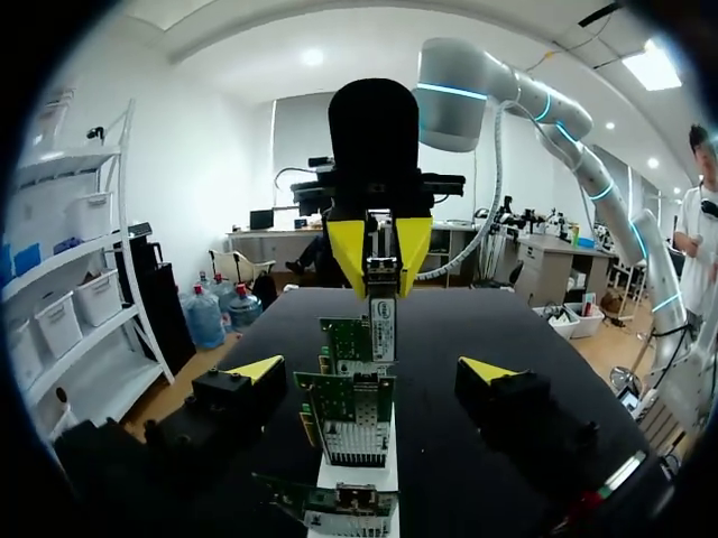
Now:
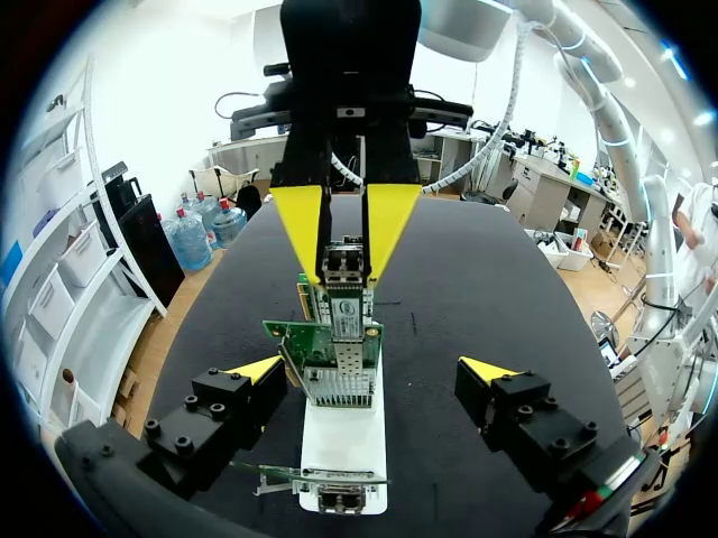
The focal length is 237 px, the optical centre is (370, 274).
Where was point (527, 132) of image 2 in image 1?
[527, 212]
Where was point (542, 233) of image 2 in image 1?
[551, 308]
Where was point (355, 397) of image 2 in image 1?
[369, 456]
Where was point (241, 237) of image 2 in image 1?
[262, 318]
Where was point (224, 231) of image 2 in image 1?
[240, 316]
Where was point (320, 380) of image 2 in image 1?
[337, 433]
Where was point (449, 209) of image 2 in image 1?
[458, 295]
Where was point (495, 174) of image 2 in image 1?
[501, 260]
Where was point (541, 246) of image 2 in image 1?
[551, 320]
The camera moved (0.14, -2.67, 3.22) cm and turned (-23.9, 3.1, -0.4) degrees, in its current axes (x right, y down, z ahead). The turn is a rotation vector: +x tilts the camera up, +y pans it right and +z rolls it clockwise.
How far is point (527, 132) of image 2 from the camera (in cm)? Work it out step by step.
Same point in image 1: (527, 212)
Lens distortion: too large to triangulate
Depth by eye ≈ 141.1 cm
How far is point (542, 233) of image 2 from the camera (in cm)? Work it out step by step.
Same point in image 1: (551, 308)
Lens distortion: too large to triangulate
Depth by eye ≈ 160.4 cm
